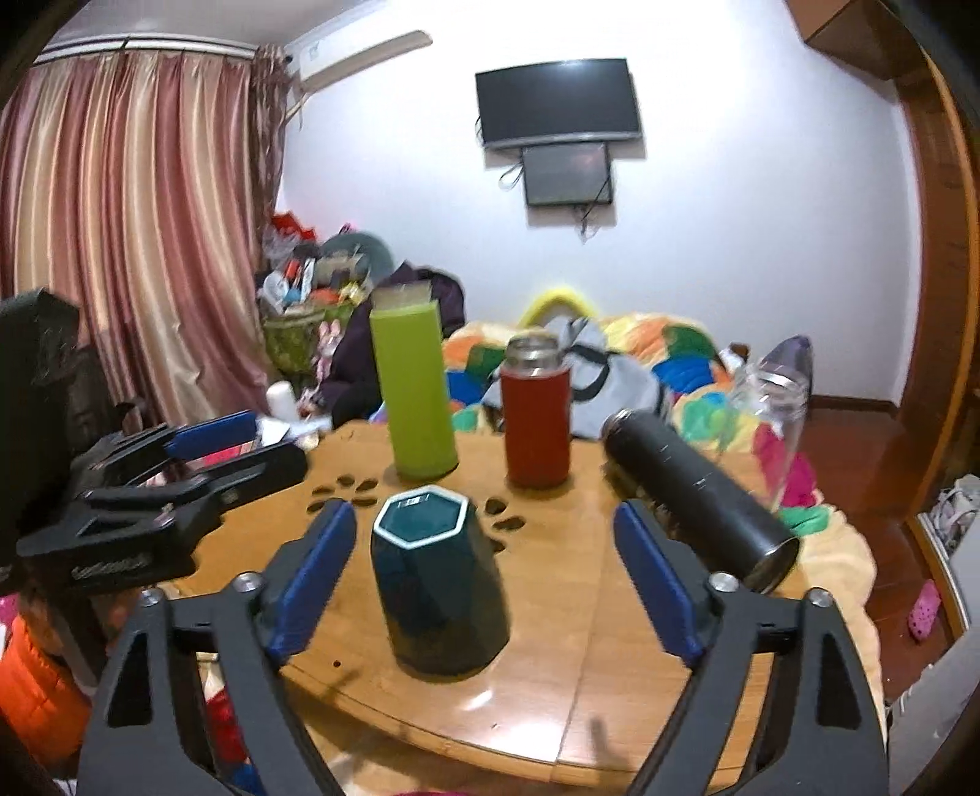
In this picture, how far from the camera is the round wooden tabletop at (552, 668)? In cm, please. 17.0 centimeters
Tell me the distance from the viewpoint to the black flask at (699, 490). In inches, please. 8.4 inches
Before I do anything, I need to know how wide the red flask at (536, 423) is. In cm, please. 5.9 centimeters
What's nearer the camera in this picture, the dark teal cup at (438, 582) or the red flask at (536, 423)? the dark teal cup
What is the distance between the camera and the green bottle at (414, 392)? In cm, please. 33.7 centimeters
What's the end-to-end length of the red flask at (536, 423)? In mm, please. 142 millimeters
